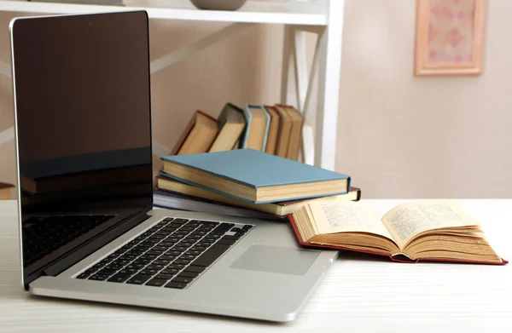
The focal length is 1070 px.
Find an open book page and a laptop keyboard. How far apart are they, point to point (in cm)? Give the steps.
Open book page: pixel (424, 219), depth ≈ 112.5 cm
Laptop keyboard: pixel (168, 253), depth ≈ 104.8 cm
Gap in the image plane ≈ 26.5 cm
Depth gap = 112.5 - 104.8 = 7.7 cm
Straight-line distance = √(gap in the image plane² + depth gap²) = √(26.5² + 7.7²) = 27.6 cm
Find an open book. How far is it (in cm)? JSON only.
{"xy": [395, 232], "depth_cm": 113.2}
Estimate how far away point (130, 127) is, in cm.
115.9
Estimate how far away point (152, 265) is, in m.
1.012
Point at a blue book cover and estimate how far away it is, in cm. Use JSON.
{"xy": [254, 171], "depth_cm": 122.3}
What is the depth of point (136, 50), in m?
1.158
